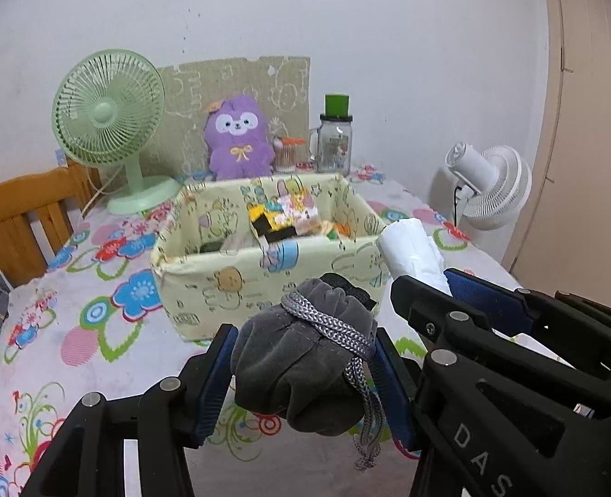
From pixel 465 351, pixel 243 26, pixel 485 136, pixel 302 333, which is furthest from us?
pixel 485 136

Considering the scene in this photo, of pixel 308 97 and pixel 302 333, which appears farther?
pixel 308 97

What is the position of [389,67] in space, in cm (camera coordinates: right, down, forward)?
(23.2, -49.7, 62.9)

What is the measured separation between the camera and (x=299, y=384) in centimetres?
8.2

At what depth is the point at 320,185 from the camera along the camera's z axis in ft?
1.10

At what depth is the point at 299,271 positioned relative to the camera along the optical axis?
0.21m

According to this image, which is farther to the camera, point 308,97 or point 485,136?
point 485,136

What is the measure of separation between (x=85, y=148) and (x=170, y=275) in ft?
1.23

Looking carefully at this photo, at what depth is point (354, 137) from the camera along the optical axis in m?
0.72

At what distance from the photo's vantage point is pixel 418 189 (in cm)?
87.0

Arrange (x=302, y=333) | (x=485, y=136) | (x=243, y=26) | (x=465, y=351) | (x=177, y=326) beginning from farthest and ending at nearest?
(x=485, y=136) → (x=243, y=26) → (x=177, y=326) → (x=302, y=333) → (x=465, y=351)

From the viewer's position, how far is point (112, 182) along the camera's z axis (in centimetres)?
57.8

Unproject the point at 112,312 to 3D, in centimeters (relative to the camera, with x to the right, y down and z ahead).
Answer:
(-22.3, 7.2, 26.4)

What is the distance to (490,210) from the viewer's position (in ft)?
2.20

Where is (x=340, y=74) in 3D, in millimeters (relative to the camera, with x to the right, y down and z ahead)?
(92, -443, 616)

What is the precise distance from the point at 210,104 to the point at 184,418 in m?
0.67

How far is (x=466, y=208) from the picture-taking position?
0.75 m

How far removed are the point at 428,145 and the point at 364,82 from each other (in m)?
0.30

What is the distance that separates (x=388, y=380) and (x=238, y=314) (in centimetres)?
16.4

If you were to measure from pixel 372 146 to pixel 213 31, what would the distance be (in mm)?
521

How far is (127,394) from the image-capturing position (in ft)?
0.61

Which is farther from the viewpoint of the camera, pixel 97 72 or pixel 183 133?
pixel 183 133

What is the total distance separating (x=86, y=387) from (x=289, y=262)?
23.0 centimetres
